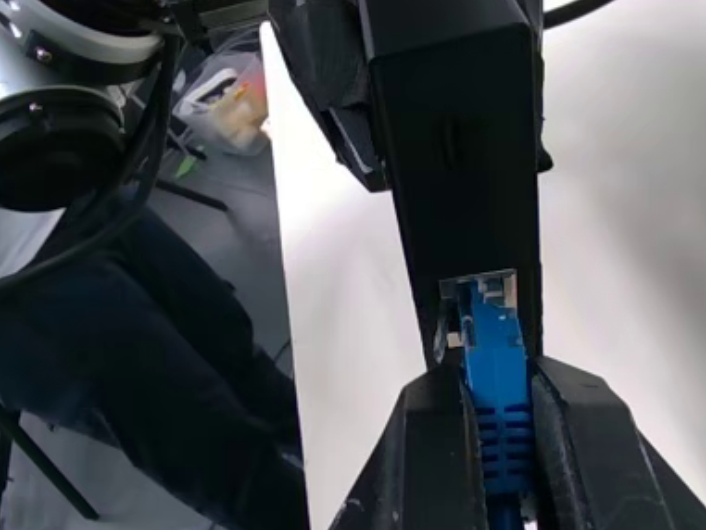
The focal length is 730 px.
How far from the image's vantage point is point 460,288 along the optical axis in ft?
0.339

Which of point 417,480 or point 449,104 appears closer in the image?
point 417,480

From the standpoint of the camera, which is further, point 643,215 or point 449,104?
point 643,215

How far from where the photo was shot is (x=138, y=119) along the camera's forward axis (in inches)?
10.89

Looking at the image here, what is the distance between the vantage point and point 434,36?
0.089 metres

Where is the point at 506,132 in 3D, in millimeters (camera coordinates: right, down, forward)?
(20, -17, 94)

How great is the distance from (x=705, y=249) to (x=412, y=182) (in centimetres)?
16.1

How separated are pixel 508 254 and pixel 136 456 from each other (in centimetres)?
79.3

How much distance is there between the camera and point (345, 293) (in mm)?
326

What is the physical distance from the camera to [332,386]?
0.296 meters

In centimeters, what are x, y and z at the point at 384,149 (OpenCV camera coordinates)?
(0.4, -1.5, 9.6)

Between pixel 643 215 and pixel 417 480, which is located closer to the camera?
pixel 417 480

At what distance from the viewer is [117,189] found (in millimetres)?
273

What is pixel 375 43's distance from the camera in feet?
0.298

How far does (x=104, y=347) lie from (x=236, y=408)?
0.566 feet

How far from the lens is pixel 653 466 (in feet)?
0.219

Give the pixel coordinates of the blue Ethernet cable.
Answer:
(497, 403)

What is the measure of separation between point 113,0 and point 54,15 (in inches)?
0.71
